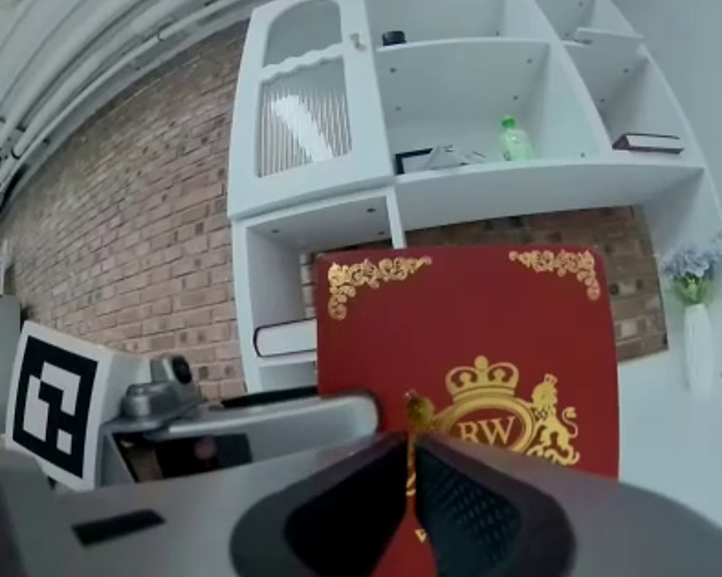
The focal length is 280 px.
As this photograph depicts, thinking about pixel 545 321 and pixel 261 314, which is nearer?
pixel 545 321

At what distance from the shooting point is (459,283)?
5.22 inches

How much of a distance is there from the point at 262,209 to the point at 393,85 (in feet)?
1.379

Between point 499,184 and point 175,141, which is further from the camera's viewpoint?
point 175,141

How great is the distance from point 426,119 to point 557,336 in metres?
0.743

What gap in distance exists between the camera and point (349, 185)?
435 mm

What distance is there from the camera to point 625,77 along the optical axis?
41.9cm

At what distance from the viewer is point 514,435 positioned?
115mm

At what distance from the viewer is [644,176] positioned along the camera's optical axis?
1.231 ft

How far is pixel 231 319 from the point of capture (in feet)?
2.707

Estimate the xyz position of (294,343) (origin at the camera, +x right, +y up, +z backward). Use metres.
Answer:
(-0.108, -0.087, -0.441)

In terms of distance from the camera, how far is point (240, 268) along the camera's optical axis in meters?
0.481

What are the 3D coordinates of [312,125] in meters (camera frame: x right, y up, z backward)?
(-0.095, 0.293, -0.471)

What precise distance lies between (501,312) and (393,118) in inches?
28.50

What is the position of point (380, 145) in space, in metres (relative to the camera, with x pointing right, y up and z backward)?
(0.025, 0.232, -0.425)

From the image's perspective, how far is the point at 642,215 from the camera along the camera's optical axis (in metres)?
0.562

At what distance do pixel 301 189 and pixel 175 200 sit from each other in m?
0.794

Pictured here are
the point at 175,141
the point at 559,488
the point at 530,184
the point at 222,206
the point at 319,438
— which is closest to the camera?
the point at 559,488

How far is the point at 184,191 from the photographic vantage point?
0.941 meters

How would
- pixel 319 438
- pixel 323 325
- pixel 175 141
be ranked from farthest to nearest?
1. pixel 175 141
2. pixel 323 325
3. pixel 319 438

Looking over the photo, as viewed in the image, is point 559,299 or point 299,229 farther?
point 299,229

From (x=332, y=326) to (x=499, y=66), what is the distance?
0.709 metres

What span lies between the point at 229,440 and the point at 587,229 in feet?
2.885
